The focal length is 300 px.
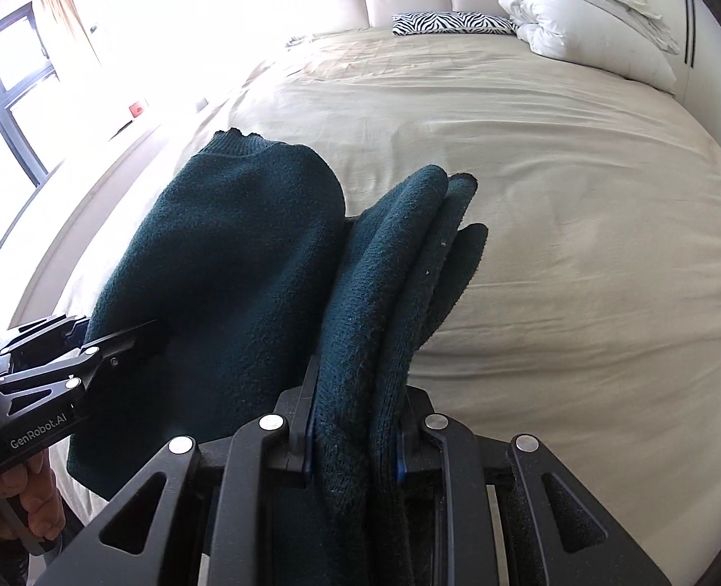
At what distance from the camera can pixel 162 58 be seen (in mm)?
1103

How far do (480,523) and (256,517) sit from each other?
0.143 ft

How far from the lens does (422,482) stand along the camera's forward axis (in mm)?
66

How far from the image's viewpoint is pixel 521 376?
0.17 metres

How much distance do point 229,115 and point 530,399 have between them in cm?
66.7

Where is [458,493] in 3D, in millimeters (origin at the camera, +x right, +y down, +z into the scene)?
(21, 43, 52)

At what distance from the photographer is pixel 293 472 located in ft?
0.21

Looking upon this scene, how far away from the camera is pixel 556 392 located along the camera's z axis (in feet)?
0.53

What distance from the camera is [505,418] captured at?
0.531 feet

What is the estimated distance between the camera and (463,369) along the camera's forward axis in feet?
0.61

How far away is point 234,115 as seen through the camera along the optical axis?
1.620 ft

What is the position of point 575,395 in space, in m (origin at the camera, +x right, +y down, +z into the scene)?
(0.143, 0.070, 0.155)

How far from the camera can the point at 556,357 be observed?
17.2 centimetres

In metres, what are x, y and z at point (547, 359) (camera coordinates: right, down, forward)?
(0.127, 0.046, 0.173)
